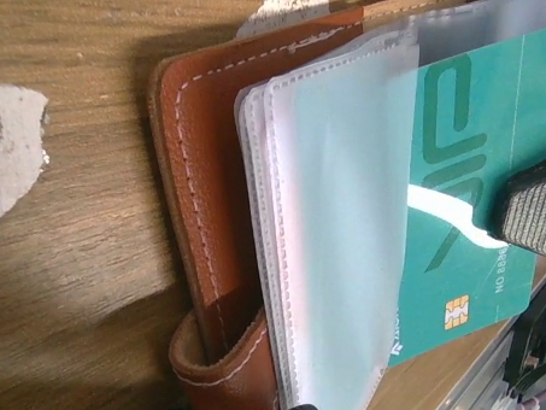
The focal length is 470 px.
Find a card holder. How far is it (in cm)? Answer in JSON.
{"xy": [221, 357], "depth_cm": 8.8}
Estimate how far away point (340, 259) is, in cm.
9.6
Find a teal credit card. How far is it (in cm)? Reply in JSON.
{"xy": [483, 100], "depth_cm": 11.4}
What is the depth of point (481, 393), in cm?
30.6
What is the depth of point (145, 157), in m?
0.07
